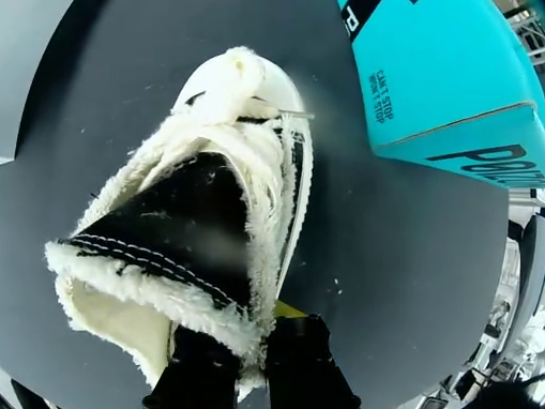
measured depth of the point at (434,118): 11 centimeters
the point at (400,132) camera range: 14 centimeters
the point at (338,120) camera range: 18 centimeters
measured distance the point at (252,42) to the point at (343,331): 28 centimeters
